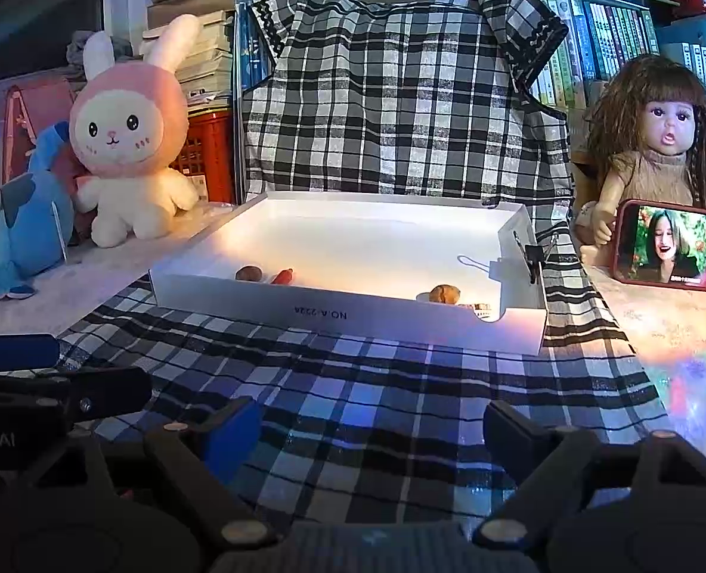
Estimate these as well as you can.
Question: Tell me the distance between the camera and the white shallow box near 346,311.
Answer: 295 mm.

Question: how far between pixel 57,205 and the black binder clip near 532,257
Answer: 515 mm.

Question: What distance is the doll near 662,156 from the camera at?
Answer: 367 mm.

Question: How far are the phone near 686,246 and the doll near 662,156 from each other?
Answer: 103 mm.

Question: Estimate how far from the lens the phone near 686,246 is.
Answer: 334 mm.

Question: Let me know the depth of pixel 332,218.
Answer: 508 mm.

